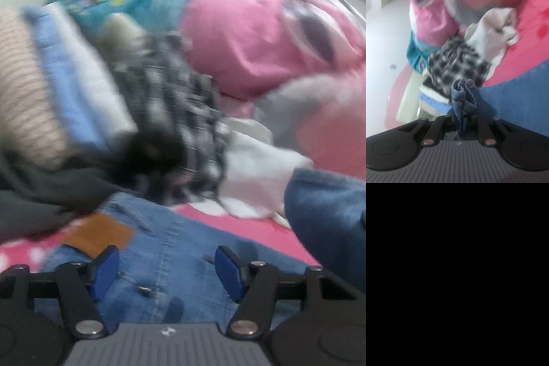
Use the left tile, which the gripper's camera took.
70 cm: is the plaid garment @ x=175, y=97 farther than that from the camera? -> no
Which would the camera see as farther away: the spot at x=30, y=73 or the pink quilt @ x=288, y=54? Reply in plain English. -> Measured from the camera, the farther of the spot at x=30, y=73 and the pink quilt @ x=288, y=54 is the pink quilt @ x=288, y=54.
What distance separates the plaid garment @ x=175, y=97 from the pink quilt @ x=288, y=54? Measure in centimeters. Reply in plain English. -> The vector from the plaid garment @ x=175, y=97 to the pink quilt @ x=288, y=54 has a length of 29.7 cm.
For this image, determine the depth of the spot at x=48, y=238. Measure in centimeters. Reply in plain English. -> Relative to the camera, the spot at x=48, y=238 sits at a depth of 21.0 cm.
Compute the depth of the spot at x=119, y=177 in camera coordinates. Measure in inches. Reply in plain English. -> The spot at x=119, y=177 appears at a camera distance of 11.6 in.
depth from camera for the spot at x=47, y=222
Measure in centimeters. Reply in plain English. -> The distance between the lens and the spot at x=47, y=222 is 20.7 cm.
